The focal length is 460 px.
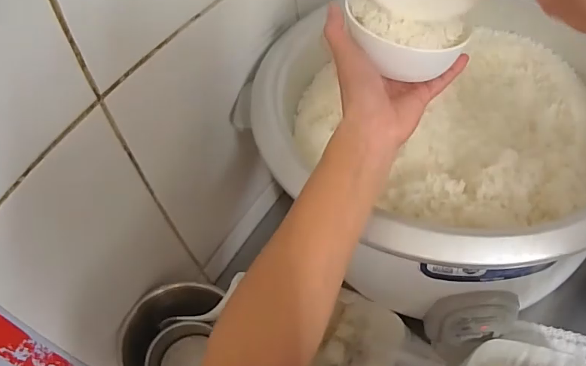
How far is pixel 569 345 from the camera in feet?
1.604

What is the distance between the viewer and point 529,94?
0.521 meters

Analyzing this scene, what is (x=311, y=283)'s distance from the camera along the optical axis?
0.968 ft

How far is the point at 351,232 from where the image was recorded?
12.40 inches

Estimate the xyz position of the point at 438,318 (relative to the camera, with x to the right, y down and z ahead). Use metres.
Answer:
(0.149, 0.144, 0.453)

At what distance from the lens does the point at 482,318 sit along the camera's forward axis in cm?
44.4

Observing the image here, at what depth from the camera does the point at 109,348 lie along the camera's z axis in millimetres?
501

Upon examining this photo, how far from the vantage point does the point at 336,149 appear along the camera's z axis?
333 millimetres

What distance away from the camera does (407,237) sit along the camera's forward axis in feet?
1.136

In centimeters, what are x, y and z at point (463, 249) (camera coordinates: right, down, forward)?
(12.9, 5.1, 33.3)

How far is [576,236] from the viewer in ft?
1.052
